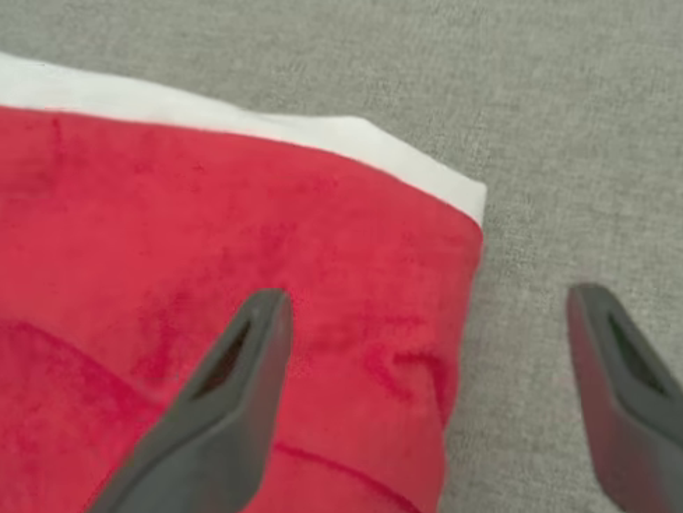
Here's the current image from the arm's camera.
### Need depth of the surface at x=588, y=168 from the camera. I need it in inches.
~7.5 inches.

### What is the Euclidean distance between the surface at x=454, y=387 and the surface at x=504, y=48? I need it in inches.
~4.7 inches.

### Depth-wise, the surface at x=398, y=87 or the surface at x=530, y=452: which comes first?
The surface at x=530, y=452.

